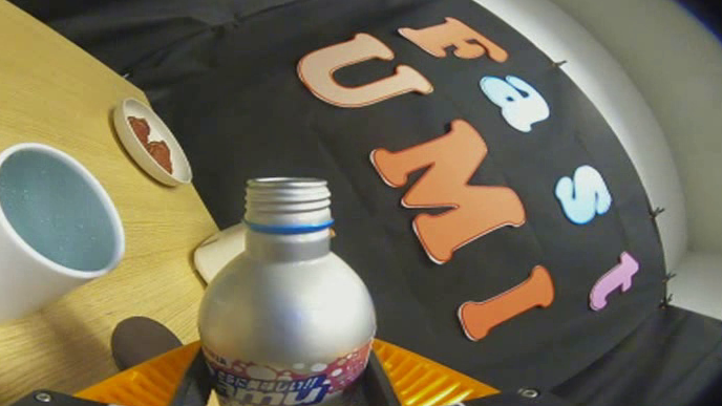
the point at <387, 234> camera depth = 28.7 inches
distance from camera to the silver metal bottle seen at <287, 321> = 3.7 inches
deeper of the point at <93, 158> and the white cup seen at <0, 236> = the point at <93, 158>
